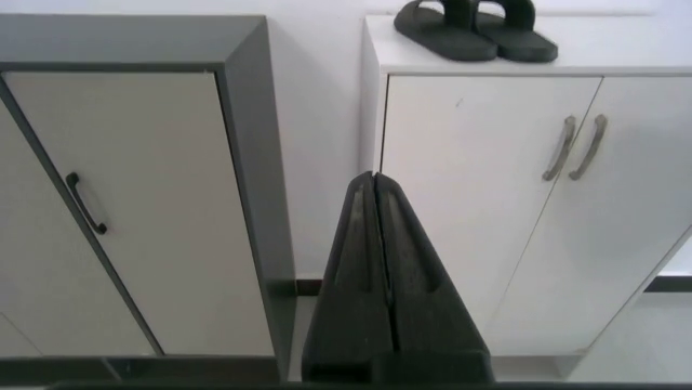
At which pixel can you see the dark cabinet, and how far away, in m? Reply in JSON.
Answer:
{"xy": [129, 195], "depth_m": 0.425}

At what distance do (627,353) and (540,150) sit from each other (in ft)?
2.244

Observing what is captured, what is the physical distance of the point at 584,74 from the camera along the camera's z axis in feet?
1.104

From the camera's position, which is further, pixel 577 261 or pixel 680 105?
pixel 577 261

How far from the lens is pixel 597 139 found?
0.366 metres

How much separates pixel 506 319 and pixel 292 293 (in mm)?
442

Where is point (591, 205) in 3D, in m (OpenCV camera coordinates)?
(0.306, 0.007, 0.435)

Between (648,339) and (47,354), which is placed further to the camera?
(648,339)

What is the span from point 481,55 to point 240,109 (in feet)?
0.842

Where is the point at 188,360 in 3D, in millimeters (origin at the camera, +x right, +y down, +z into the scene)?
(-298, 305, 667)

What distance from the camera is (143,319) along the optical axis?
57.3cm

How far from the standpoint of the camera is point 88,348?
62.7 centimetres

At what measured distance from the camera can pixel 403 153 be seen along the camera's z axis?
38.8 centimetres

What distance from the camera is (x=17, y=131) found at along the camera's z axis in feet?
1.217

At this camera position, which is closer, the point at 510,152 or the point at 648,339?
the point at 510,152

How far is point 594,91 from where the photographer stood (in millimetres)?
346

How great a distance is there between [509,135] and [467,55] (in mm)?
100

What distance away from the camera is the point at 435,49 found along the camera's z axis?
1.174 feet
